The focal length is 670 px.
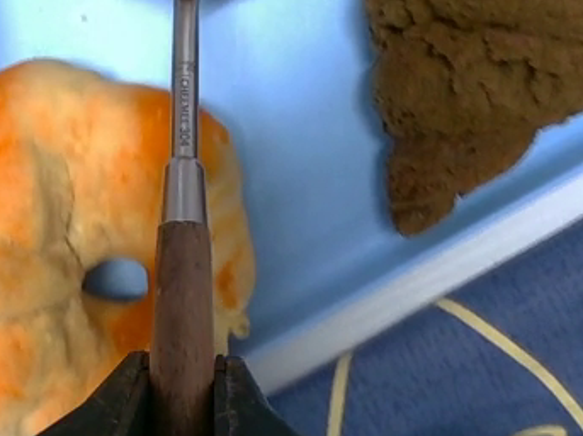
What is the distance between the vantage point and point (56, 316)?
0.555 feet

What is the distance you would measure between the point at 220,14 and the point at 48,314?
9.6 centimetres

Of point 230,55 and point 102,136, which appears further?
point 230,55

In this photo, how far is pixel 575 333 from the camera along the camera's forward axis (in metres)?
0.214

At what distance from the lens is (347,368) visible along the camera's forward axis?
0.689 feet

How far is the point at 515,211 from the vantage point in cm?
21.2

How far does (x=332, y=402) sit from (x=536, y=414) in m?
0.068

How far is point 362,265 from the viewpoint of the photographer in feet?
0.684

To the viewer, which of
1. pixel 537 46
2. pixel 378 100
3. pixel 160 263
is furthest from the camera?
pixel 378 100

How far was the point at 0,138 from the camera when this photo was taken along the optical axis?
0.511ft

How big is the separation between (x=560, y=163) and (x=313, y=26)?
0.082 meters

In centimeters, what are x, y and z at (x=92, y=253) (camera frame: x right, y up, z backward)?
(-5.3, -0.9, -17.3)

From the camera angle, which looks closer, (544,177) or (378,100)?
(378,100)

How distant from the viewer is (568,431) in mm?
224

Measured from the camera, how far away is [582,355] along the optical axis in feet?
0.713

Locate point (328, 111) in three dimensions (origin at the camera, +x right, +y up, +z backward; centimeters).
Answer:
(1.0, 3.0, -20.0)

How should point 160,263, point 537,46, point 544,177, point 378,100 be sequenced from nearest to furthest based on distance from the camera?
1. point 160,263
2. point 537,46
3. point 378,100
4. point 544,177

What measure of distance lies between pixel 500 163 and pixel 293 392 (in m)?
0.093

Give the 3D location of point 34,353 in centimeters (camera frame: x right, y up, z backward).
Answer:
(-6.6, -3.5, -16.4)

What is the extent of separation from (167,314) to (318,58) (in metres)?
0.103

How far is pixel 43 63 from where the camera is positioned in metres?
0.172

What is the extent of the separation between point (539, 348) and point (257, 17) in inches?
5.18
